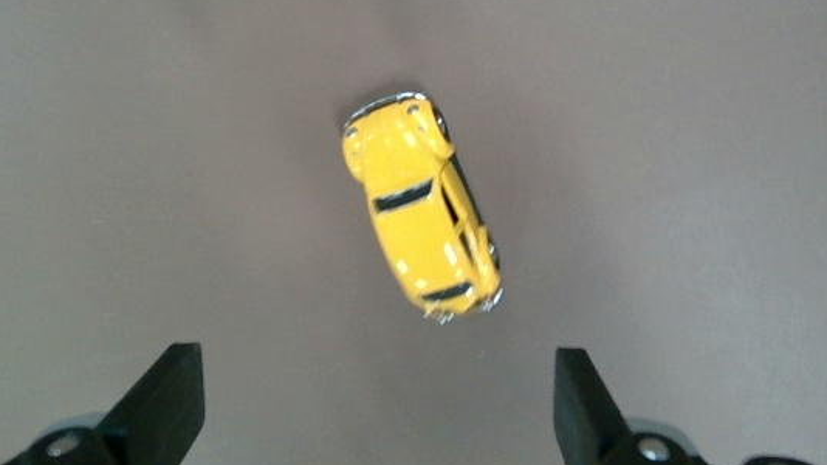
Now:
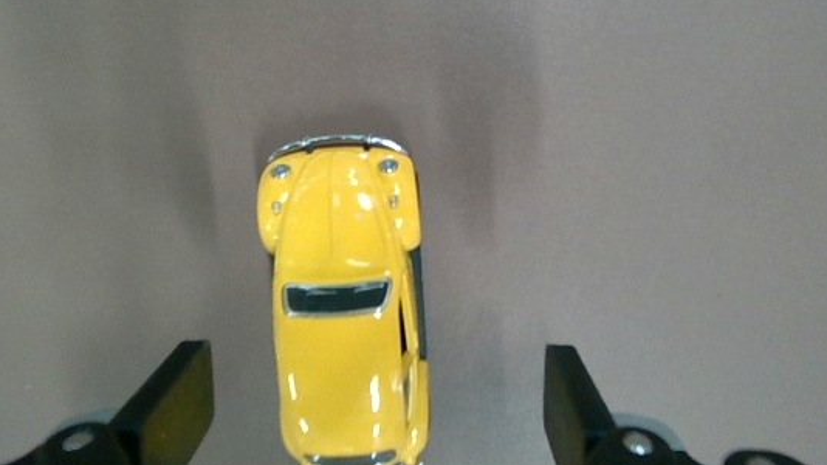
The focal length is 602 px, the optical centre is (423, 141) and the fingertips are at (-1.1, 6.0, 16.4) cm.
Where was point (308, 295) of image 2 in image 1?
[387, 200]
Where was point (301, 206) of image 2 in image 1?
[369, 150]
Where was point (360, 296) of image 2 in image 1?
[416, 192]
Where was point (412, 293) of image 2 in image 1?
[456, 184]
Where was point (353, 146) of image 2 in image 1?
[391, 103]
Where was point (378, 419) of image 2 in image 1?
[457, 266]
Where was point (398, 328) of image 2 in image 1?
[446, 205]
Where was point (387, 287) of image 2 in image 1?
[432, 182]
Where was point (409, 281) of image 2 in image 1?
[451, 177]
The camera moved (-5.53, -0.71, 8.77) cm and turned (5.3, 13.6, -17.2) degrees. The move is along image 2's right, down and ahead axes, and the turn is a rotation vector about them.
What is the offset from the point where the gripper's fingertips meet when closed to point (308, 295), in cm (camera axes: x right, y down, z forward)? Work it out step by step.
Match in image 1: (387, 200)
Lens distortion: small
Corrected for the turn = (387, 200) rotated by (-5.3, -13.6, 17.2) degrees = (213, 224)
Parallax in x = 213 − 308 = -95 px
Pixels from centre = 213 − 423 = -210 px
Depth = (focal length × move right − pixels from centre × move ahead) / parallax = (602 × (-5.53) − (-210) × 8.77) / (-95) = (-3329.06 − (-1841.7)) / (-95) = -1487.36 / (-95) = 15.7 cm
Right of the camera = (x − centre x) × depth / focal length = (308 − 423) × 15.7 / 602 = -3.0 cm
Down from the camera = (y − centre y) × depth / focal length = (295 − 141) × 15.7 / 602 = 4.0 cm
From the fingertips = (right, down, depth) − fingertips = (-3.0, 4.0, 15.7) − (-1.1, 6.0, 16.4) = (-1.9, -2.0, -0.7) cm
Between the fingers? no
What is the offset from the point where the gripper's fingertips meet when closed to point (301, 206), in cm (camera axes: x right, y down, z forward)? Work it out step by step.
Match in image 1: (369, 150)
Lens distortion: small
Corrected for the turn = (369, 150) rotated by (-5.3, -13.6, 17.2) degrees = (212, 168)
Parallax in x = 212 − 301 = -89 px
Pixels from centre = 212 − 423 = -211 px
Depth = (focal length × move right − pixels from centre × move ahead) / parallax = (602 × (-5.53) − (-211) × 8.77) / (-89) = (-3329.06 − (-1850.47)) / (-89) = -1478.59 / (-89) = 16.6 cm
Right of the camera = (x − centre x) × depth / focal length = (301 − 423) × 16.6 / 602 = -3.4 cm
Down from the camera = (y − centre y) × depth / focal length = (206 − 141) × 16.6 / 602 = 1.8 cm
From the fingertips = (right, down, depth) − fingertips = (-3.4, 1.8, 16.6) − (-1.1, 6.0, 16.4) = (-2.3, -4.2, 0.2) cm
Between the fingers? no
